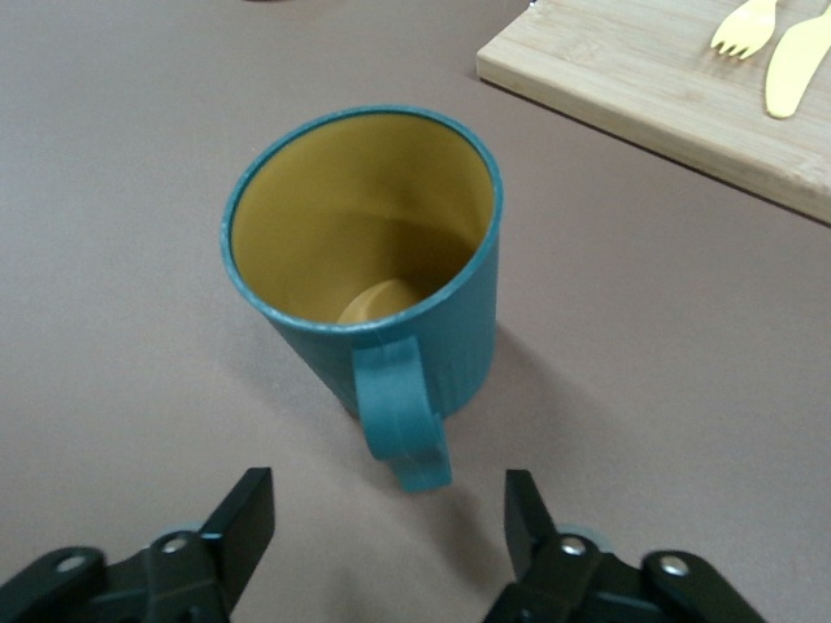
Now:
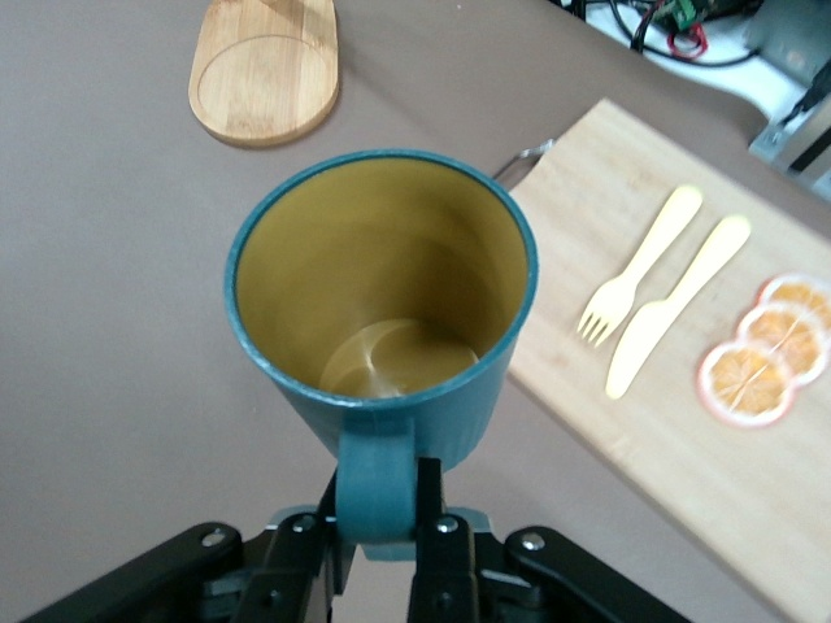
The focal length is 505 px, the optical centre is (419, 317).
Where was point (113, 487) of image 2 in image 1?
[119, 315]
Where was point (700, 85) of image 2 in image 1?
out of view
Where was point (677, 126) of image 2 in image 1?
out of view
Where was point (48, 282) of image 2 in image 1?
[53, 135]
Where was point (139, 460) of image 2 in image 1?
[153, 283]
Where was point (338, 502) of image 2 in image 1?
on the gripper
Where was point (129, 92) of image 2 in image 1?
out of view
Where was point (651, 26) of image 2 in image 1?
out of view
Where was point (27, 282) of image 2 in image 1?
[30, 138]
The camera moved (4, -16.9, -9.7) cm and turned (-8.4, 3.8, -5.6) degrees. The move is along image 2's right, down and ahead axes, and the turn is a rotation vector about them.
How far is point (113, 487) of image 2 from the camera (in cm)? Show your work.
In image 1: (119, 315)
Lens distortion: small
Corrected for the turn = (119, 315) rotated by (8.4, -3.8, 5.6) degrees = (72, 206)
Parallax in y = 206 - 487 = -281 px
Pixels from centre = 206 - 317 = -111 px
Depth = (focal length * move down - pixels from centre * move ahead) / parallax = (505 * (-16.9) - (-111) * (-9.7)) / (-281) = (-8534.5 - 1076.7) / (-281) = -9611.2 / (-281) = 34.2 cm
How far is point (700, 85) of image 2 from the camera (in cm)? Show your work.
In image 1: out of view, so can't triangulate
Estimated depth: about 45.8 cm
